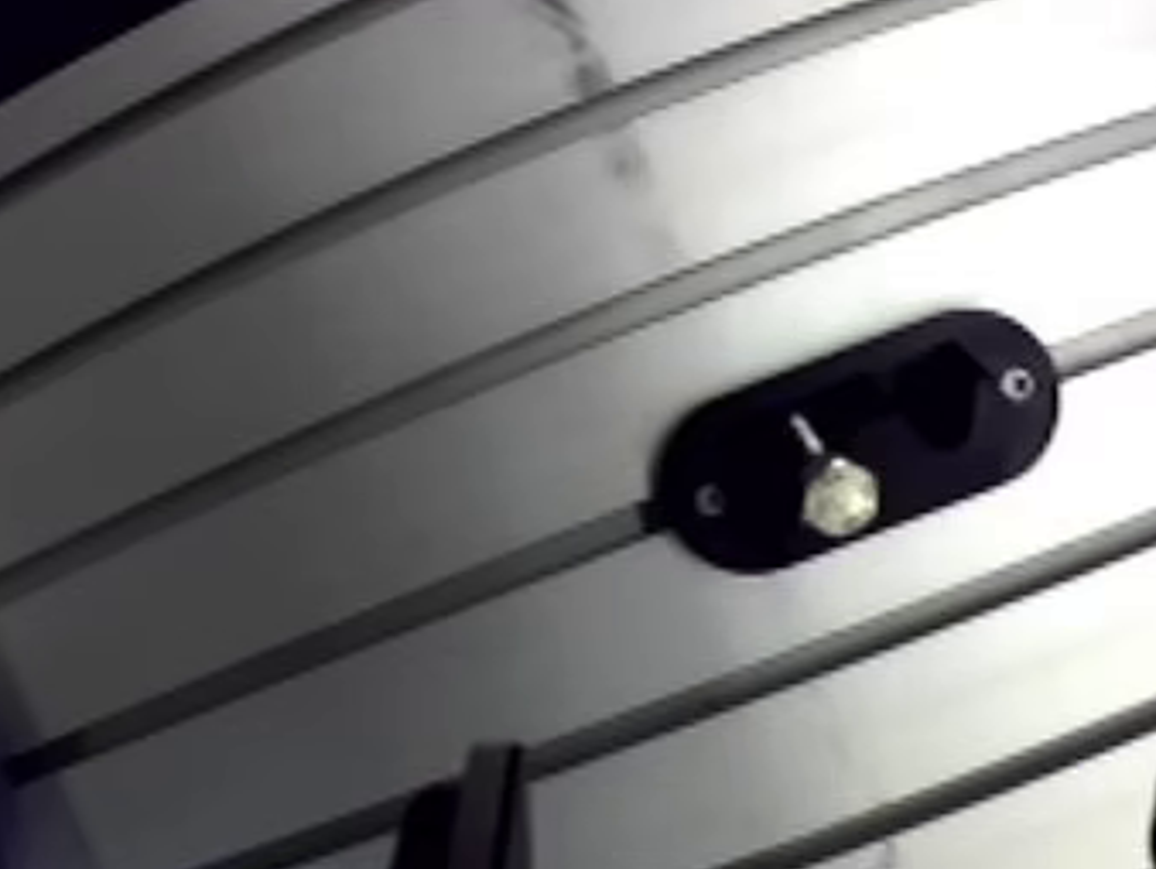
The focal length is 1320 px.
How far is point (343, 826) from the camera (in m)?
0.362
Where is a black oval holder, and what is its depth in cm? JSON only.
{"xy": [733, 511], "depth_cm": 31.9}
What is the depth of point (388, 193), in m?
0.321
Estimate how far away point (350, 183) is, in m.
0.315
